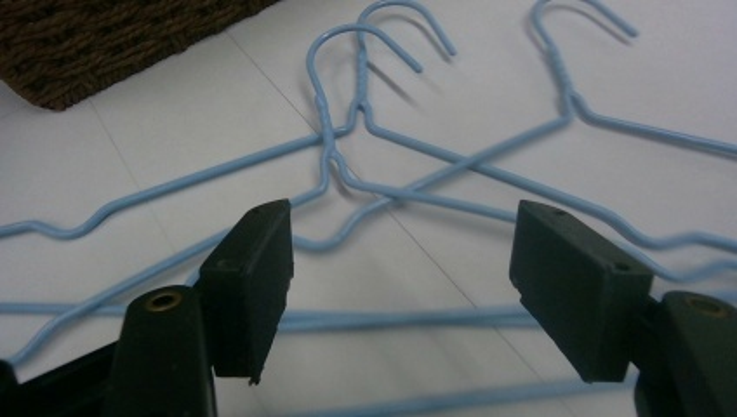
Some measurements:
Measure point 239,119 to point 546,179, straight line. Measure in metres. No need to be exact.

Somewhere around 0.17 m.

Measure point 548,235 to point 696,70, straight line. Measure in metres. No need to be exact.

Somewhere around 0.22 m.

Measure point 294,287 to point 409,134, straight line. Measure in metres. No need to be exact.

Somewhere around 0.10 m.

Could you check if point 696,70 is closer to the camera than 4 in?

No.

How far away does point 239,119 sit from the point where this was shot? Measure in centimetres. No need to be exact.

About 21 cm from the camera.

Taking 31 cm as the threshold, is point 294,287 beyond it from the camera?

No.

